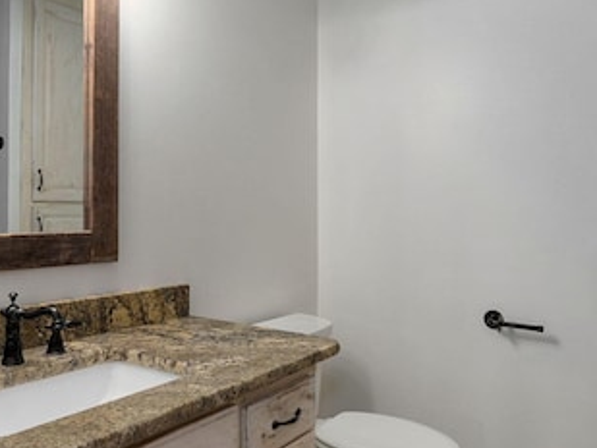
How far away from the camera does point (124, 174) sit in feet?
5.53

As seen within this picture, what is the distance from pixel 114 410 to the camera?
3.22 feet

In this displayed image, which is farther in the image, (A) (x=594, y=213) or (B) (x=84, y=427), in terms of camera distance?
(A) (x=594, y=213)

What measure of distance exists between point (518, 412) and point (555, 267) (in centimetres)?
58

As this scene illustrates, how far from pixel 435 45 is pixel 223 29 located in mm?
887

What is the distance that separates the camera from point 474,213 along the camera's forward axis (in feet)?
7.32

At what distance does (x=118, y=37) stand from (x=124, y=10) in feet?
0.33

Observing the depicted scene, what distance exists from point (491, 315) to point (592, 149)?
0.71 m

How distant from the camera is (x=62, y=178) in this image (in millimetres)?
1519

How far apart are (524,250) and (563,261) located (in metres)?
0.14

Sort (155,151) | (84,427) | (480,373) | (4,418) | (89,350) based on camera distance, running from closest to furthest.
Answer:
(84,427)
(4,418)
(89,350)
(155,151)
(480,373)

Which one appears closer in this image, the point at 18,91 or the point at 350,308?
the point at 18,91

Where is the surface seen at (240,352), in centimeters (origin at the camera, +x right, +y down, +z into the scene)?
(-14, 32, 139)

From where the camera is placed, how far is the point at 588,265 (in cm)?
202

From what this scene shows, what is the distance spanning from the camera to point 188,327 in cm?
166

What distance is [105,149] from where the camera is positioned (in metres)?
1.60

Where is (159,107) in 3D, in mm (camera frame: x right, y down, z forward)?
(-449, -377, 1782)

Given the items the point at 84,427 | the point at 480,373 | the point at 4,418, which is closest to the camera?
the point at 84,427

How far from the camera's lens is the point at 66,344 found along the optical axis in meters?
1.43

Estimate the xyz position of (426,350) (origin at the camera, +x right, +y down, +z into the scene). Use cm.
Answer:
(53, 53, 235)

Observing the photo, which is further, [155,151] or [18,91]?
[155,151]

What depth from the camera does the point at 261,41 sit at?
223cm

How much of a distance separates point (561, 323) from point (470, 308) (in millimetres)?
330
